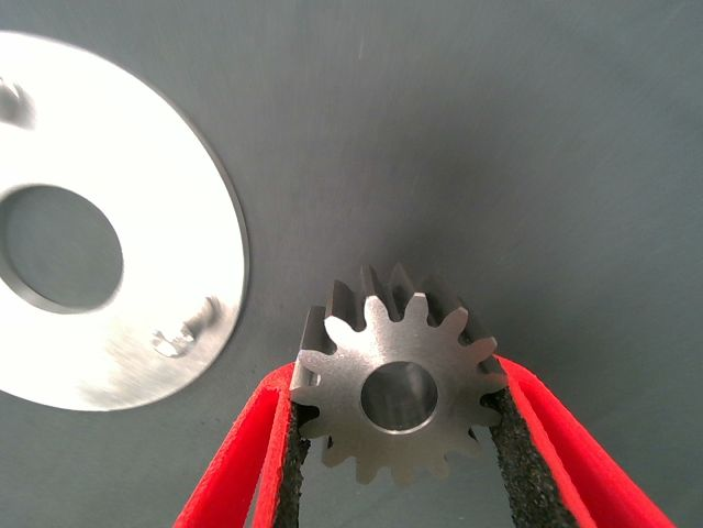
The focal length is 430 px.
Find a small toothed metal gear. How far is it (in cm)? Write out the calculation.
Pixel: (389, 417)
Opposite edges: (377, 472), (425, 280)
Size in pixels = √((425 - 377)² + (472 - 280)²) = 198 px
True size ≈ 4.1 cm
Distance = focal length × true size / size in pixels = 430 × 4.1 / 198 = 8.9 cm
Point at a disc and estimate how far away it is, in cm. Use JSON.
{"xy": [86, 131], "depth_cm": 13.5}
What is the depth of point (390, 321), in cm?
7.6
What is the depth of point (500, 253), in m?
0.155
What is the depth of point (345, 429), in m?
0.082
